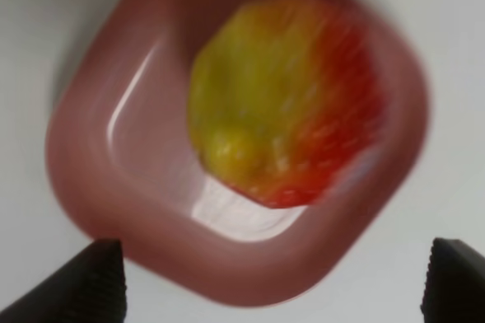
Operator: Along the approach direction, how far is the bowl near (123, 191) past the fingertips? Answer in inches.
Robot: Approximately 3 inches.
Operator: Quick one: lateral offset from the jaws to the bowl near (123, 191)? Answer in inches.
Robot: Left: 2 inches.
